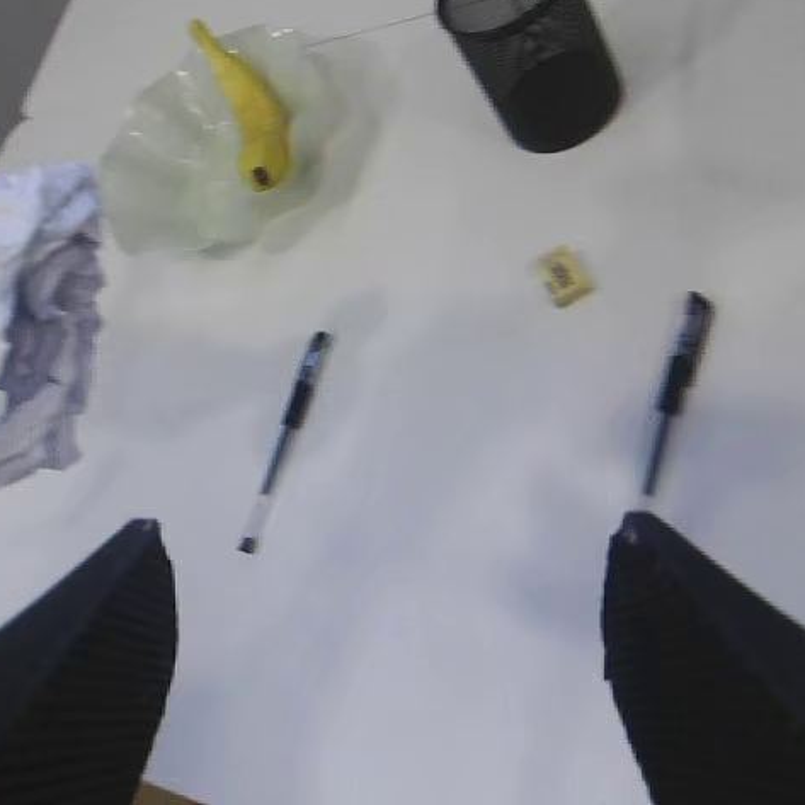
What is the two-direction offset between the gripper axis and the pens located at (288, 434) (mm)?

Move 55 millimeters left and 191 millimeters down.

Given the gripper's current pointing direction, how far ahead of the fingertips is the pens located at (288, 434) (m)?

That'd be 0.377 meters.

